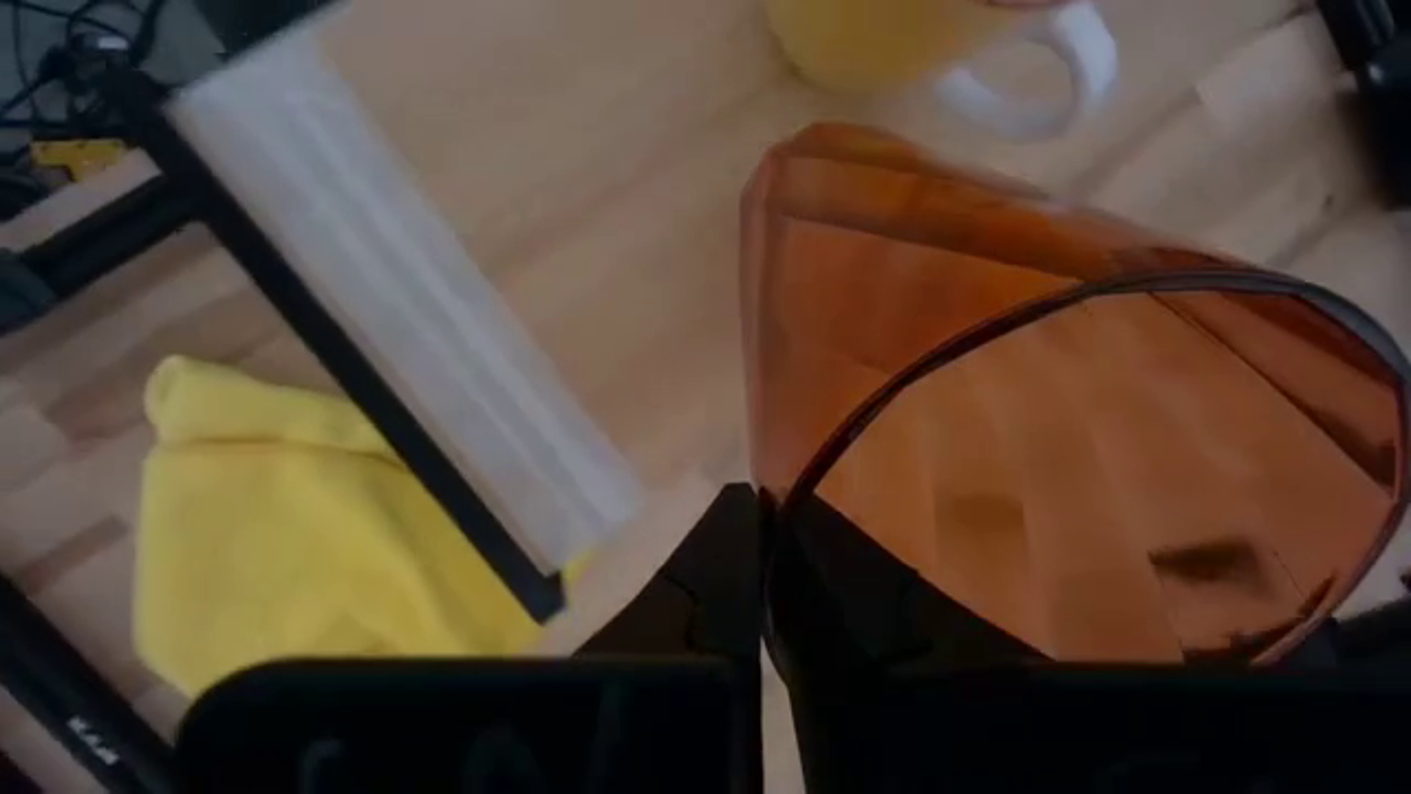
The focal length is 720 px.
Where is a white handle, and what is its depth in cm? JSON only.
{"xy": [997, 111], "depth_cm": 23.7}
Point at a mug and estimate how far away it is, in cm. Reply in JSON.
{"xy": [865, 45], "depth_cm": 21.2}
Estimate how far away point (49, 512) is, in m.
0.341
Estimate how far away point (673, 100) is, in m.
0.249
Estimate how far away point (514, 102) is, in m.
0.238
